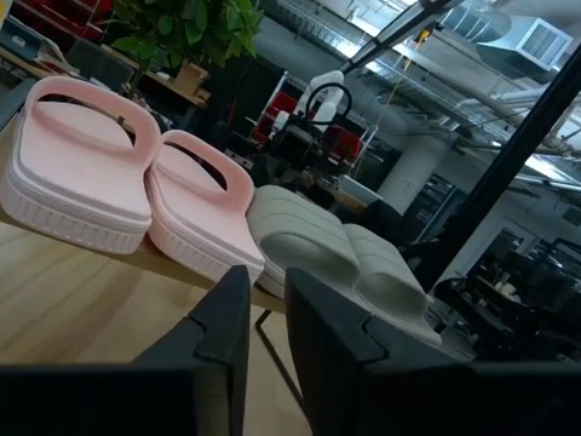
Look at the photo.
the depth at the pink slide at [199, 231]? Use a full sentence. From the lens, the pink slide at [199, 231] is about 25.8 centimeters away.
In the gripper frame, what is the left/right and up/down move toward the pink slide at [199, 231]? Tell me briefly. Move 3.3 centimeters left and 3.9 centimeters down.
